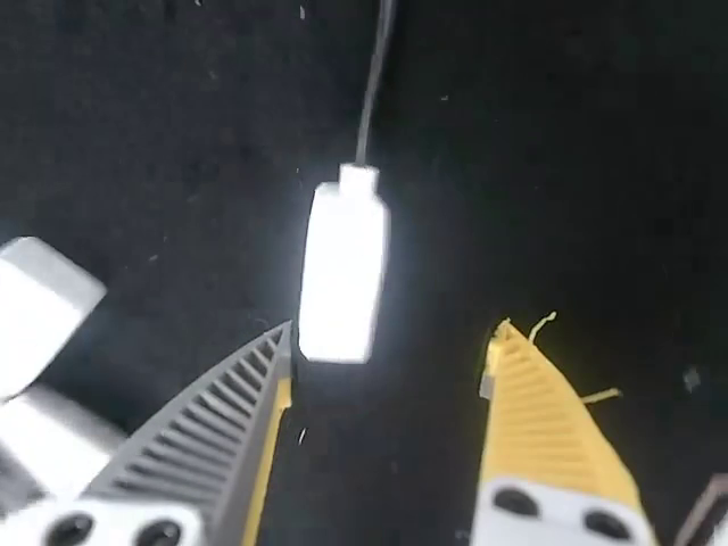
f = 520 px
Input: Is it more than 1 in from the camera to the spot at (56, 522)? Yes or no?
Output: yes
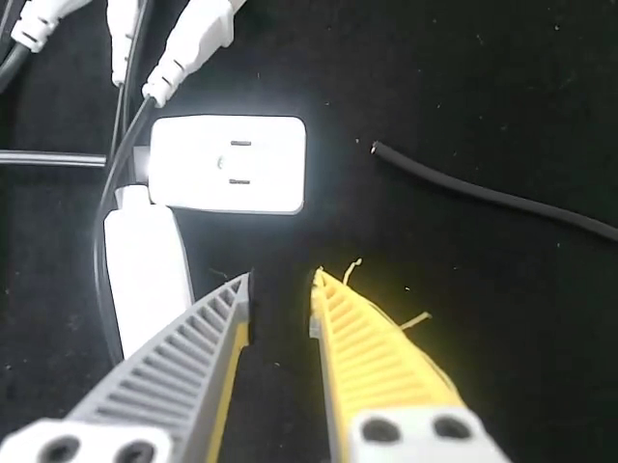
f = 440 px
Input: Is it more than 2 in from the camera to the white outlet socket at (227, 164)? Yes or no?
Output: yes
